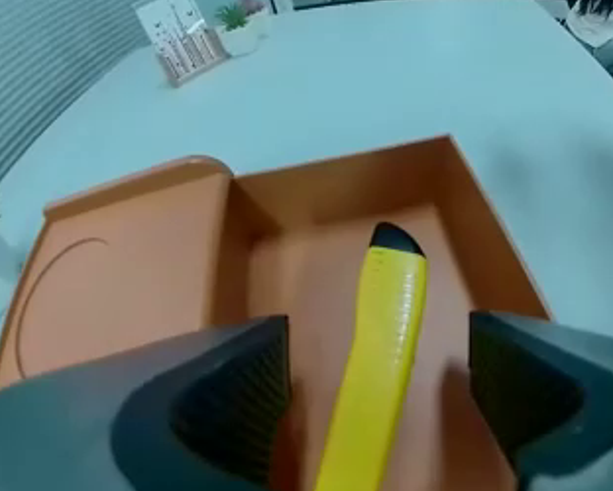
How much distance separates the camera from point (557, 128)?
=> Approximately 17 cm.
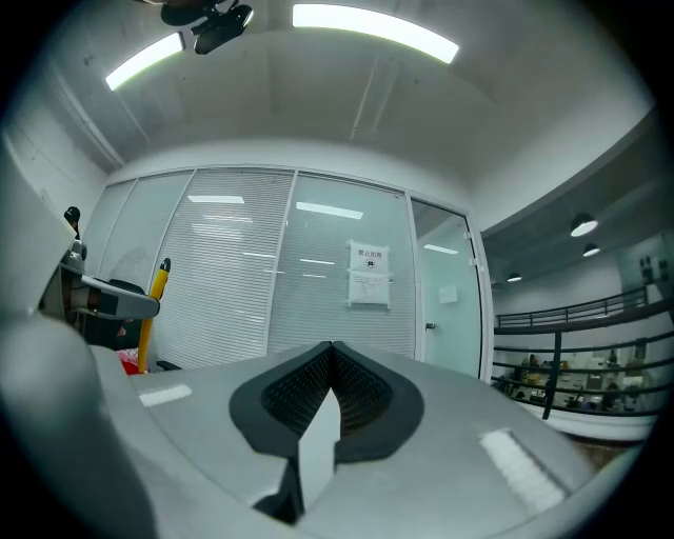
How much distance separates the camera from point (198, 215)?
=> Approximately 105 cm.
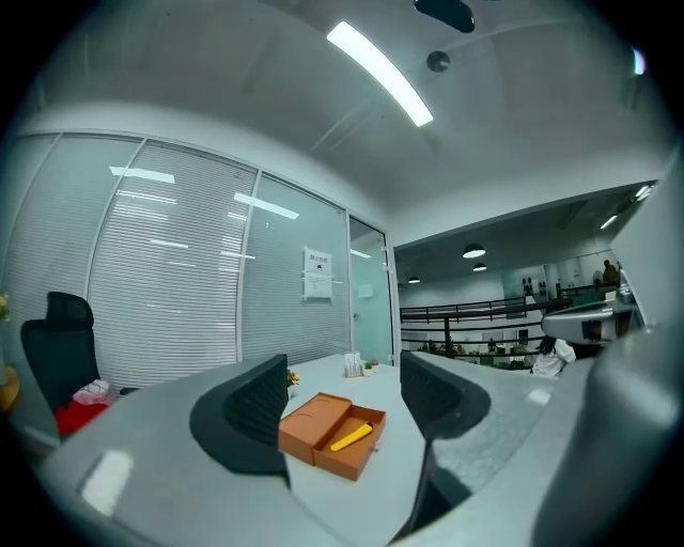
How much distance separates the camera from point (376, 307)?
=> Approximately 225 cm.
